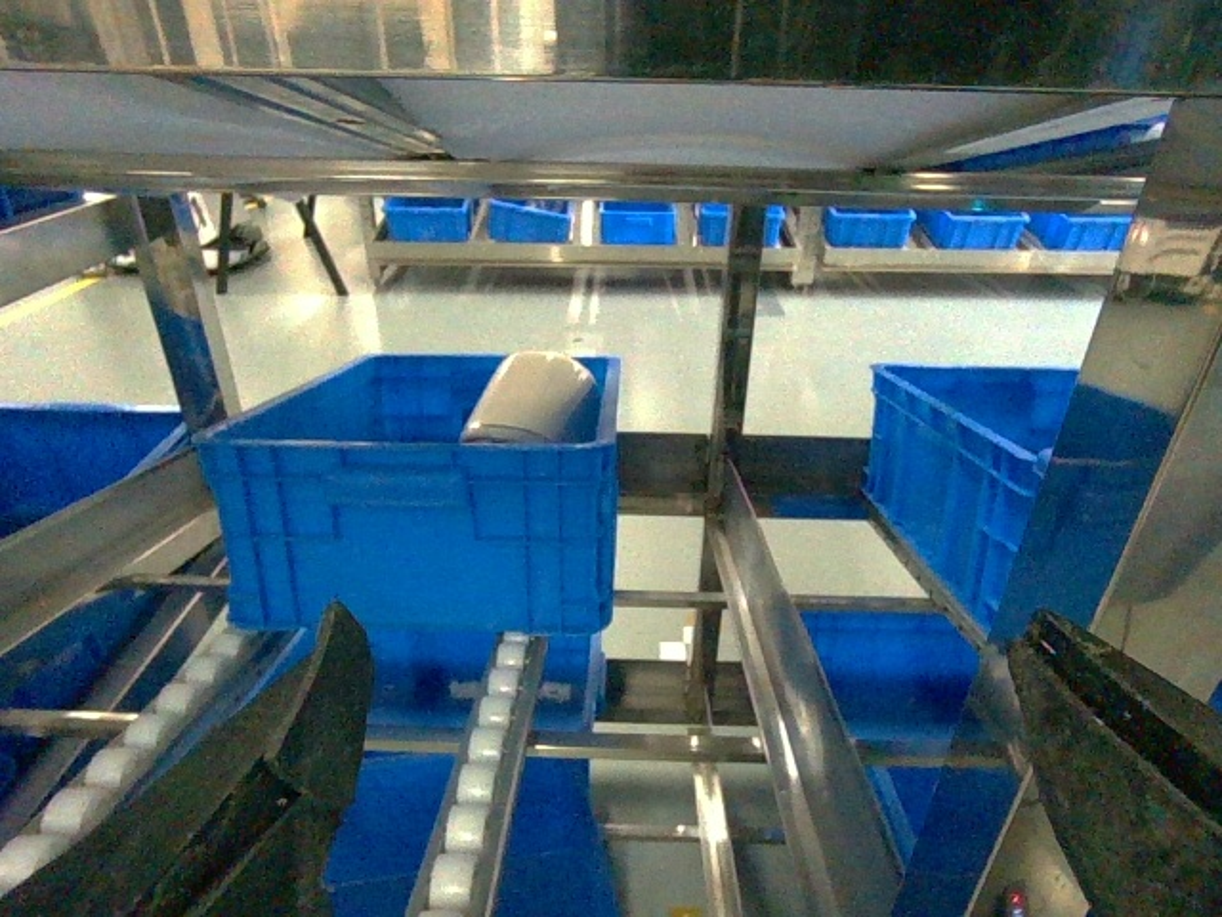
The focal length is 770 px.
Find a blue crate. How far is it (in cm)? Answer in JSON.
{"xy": [350, 491], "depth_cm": 58.3}
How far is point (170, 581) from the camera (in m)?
0.811
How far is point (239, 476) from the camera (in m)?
0.581
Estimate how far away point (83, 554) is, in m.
0.773
